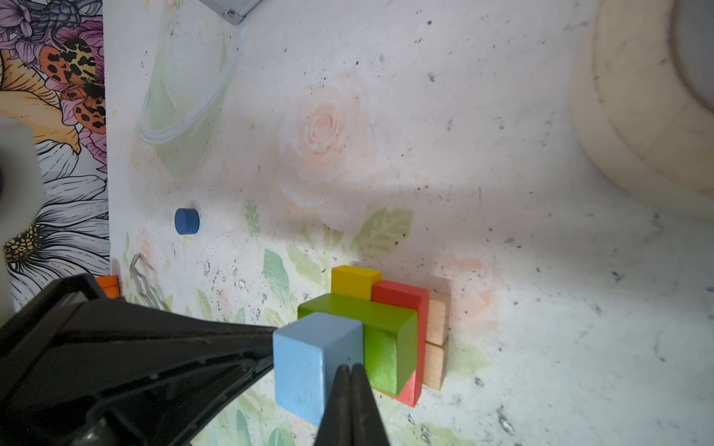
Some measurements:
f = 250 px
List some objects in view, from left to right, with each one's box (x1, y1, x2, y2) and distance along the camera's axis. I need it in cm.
1. gray metal object: [130, 254, 160, 309], 40.2 cm
2. clear plastic cup: [139, 0, 239, 177], 29.5 cm
3. small blue cylinder: [174, 208, 200, 235], 29.8 cm
4. green block: [298, 294, 418, 397], 11.1 cm
5. wooden block: [331, 266, 382, 300], 15.7 cm
6. red block: [372, 281, 430, 407], 13.4 cm
7. wooden block: [424, 339, 448, 391], 14.5 cm
8. wooden block: [426, 292, 451, 345], 14.3 cm

